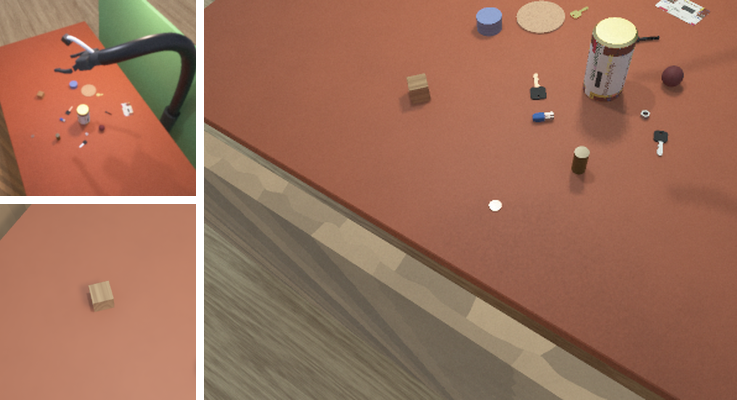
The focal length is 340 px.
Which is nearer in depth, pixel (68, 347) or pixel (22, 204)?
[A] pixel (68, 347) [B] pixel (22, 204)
[A]
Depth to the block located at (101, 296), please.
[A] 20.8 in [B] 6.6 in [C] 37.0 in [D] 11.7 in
[A]
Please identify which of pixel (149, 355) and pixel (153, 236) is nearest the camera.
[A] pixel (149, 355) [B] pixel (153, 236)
[A]
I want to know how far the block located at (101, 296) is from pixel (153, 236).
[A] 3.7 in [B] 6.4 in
[B]
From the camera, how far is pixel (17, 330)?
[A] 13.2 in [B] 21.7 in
[B]
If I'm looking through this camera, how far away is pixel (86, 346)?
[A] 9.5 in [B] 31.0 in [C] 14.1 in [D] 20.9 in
[D]
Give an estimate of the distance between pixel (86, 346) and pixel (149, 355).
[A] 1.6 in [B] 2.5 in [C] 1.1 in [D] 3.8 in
[D]
